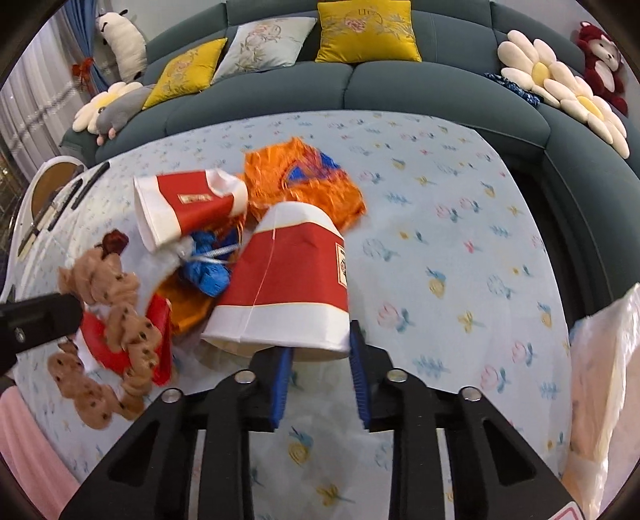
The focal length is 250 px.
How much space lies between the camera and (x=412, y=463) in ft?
0.14

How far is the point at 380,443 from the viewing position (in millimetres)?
108

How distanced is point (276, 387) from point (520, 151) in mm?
901

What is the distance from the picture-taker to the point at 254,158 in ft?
0.74

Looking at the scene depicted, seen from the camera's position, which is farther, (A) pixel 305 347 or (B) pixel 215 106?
(B) pixel 215 106

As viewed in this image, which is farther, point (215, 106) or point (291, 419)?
point (215, 106)

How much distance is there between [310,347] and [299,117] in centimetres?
34.8

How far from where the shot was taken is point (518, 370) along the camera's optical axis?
0.11 metres

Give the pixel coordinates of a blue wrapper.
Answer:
(206, 272)

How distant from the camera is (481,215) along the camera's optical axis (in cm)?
18.3

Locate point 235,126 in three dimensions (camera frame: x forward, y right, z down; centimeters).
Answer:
(34.6, -14.3, -23.8)

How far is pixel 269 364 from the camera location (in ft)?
0.28

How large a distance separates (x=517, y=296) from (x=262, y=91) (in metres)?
0.85

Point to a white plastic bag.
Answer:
[600, 379]

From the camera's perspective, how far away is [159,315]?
122 millimetres

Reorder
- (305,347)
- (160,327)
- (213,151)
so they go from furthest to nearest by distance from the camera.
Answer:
(213,151)
(160,327)
(305,347)

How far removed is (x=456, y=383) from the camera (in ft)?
0.39

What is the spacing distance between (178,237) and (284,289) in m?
0.08

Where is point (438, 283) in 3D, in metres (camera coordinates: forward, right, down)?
(0.156, 0.079, 0.010)
